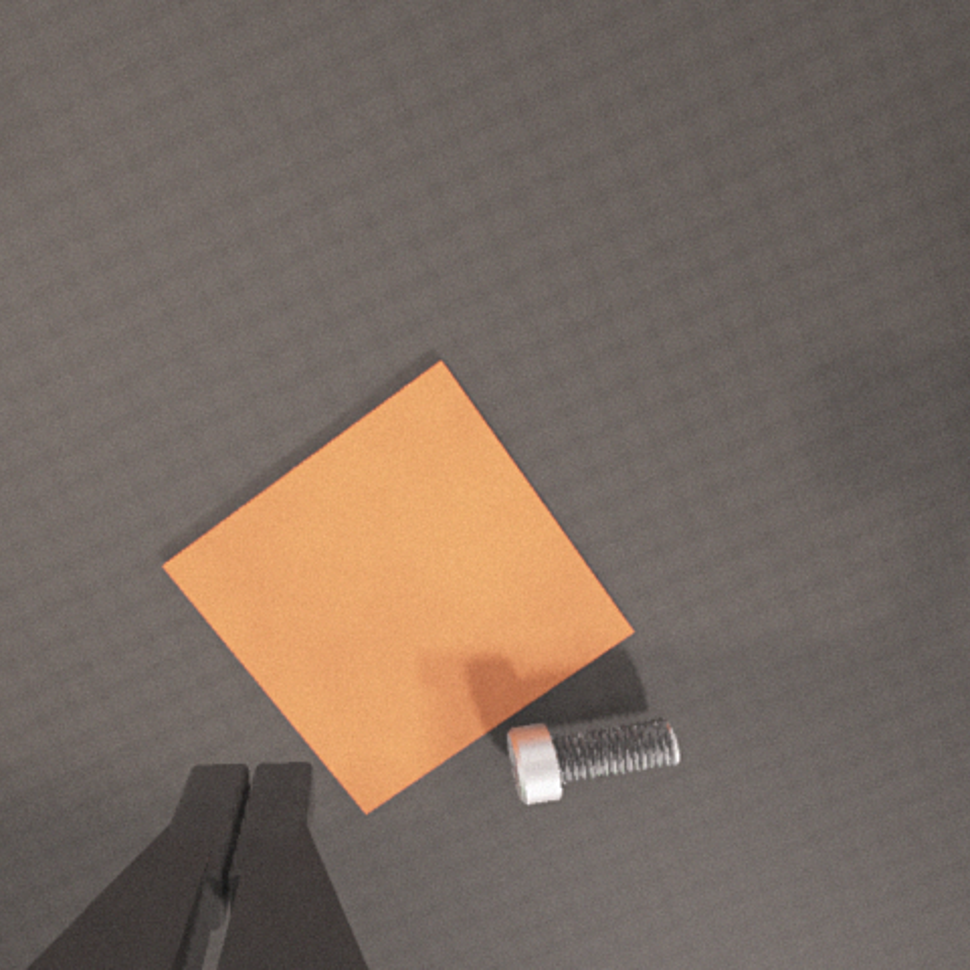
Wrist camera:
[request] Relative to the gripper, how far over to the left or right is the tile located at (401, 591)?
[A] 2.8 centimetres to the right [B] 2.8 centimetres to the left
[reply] A
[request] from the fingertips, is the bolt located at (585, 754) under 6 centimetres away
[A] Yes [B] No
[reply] B
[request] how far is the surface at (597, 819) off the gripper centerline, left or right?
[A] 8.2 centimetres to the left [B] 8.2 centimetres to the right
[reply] B
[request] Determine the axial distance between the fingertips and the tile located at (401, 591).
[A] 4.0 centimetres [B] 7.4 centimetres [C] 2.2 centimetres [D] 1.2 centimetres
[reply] B
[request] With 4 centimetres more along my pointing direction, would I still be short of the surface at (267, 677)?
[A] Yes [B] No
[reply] A
